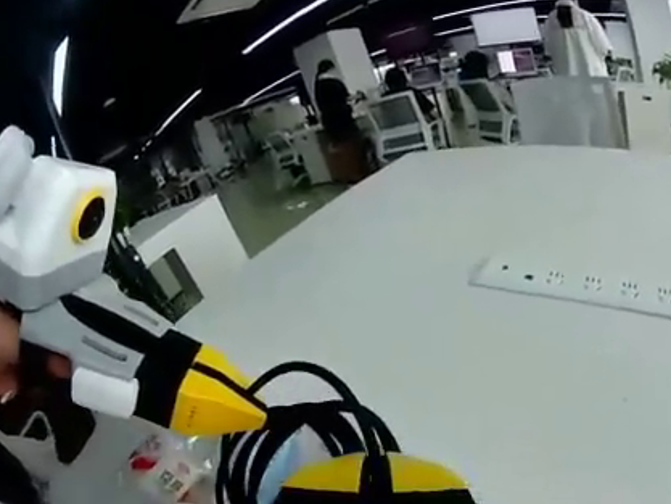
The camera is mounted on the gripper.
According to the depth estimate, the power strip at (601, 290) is 26.2 cm from the camera.
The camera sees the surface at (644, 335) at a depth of 19.4 cm.
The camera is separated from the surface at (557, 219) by 40.2 cm.
